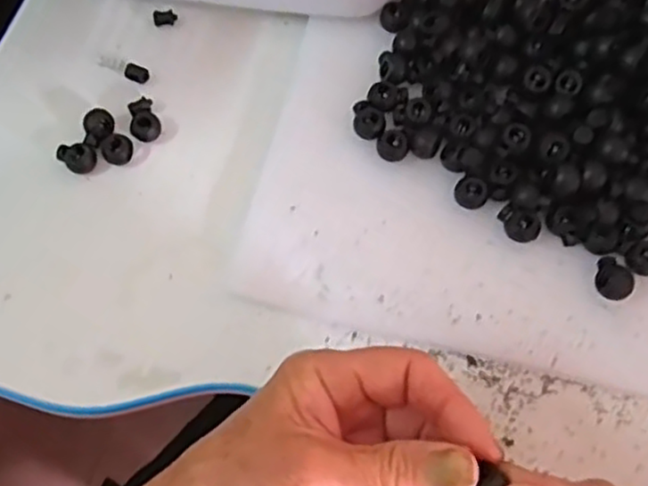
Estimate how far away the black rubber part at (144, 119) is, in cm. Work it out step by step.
Edge pixels: (144, 96), (144, 143)
Actual size ~ 2.8 cm
Size in pixels = 143 - 96 = 47 px
Focal length ~ 700 px
Depth = focal length * actual size / size in pixels = 700 * 2.8 / 47 = 41.7 cm
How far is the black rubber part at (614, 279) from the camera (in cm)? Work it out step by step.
Edge pixels: (614, 257), (614, 301)
Actual size ~ 2.2 cm
Size in pixels = 301 - 257 = 44 px
Depth = focal length * actual size / size in pixels = 700 * 2.2 / 44 = 35.0 cm
